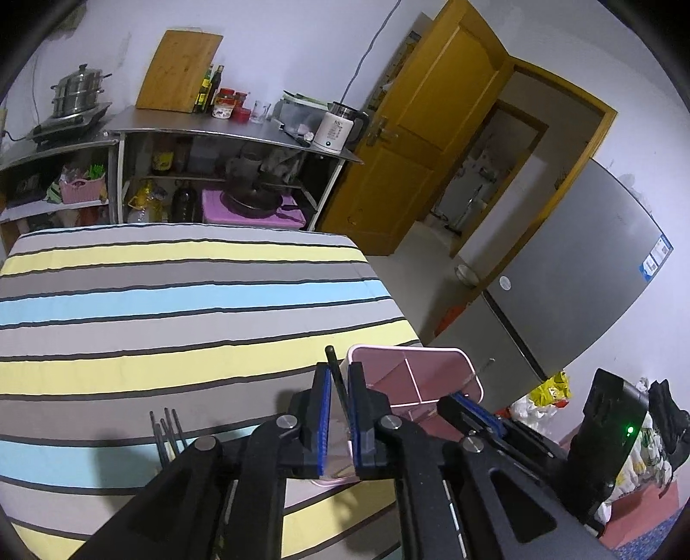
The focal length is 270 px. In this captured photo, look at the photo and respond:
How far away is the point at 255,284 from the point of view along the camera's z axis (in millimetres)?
390

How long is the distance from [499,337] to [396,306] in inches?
29.62

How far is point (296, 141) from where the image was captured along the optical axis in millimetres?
1023

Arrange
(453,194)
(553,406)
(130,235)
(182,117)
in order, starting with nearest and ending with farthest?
(130,235) → (182,117) → (553,406) → (453,194)

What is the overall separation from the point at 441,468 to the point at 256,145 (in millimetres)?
1526

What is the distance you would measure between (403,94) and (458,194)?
8.771 ft

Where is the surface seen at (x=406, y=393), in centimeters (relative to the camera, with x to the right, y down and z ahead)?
(6.1, 8.7, 23.5)

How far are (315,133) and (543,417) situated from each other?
5.783 ft

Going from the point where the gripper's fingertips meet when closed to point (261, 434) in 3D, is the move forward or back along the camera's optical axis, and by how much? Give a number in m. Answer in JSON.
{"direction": "back", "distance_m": 0.058}

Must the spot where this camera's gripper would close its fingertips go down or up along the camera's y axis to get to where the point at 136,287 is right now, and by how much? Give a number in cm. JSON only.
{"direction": "up", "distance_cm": 5.3}

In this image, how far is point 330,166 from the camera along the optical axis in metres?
1.30

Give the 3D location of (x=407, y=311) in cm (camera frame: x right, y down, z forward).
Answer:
(44.5, 6.9, 176.7)

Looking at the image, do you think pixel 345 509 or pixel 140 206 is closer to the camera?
pixel 345 509

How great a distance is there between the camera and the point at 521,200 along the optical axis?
2.14 metres

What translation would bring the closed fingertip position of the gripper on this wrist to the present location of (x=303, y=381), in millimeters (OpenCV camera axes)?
(-47, 65, 187)

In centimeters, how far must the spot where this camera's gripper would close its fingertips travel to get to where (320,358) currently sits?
22.8

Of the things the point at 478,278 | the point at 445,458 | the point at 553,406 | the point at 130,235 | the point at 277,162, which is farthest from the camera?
the point at 478,278

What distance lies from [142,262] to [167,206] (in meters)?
1.19

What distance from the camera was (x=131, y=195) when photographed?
936 mm

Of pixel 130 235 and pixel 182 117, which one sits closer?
pixel 130 235

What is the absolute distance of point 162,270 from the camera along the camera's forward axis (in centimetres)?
32.5

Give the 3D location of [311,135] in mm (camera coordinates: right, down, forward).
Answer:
(-143, -782, 1073)

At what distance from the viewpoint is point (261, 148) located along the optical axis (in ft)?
4.01

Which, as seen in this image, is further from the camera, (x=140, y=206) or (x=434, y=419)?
(x=140, y=206)

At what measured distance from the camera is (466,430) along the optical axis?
15.9cm

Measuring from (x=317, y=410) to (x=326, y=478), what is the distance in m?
0.20

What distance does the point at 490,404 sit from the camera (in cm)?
101.5
